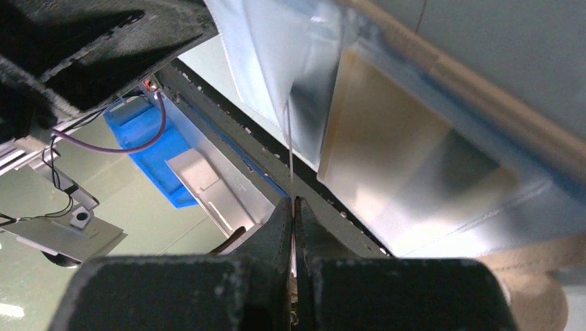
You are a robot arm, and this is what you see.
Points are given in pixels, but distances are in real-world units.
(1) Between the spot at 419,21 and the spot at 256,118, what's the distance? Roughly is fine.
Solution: Around 152 mm, point to point.
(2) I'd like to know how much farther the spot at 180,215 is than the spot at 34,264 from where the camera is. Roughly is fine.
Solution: Around 329 mm deeper.
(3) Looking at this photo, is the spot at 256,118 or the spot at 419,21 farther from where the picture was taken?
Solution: The farther one is the spot at 256,118.
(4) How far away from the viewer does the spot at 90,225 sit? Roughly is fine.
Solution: The camera is 867 mm from the spot at 90,225.
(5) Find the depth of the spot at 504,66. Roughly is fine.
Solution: 62 mm or so.
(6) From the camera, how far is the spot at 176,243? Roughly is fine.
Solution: The camera is 1562 mm from the spot at 176,243.
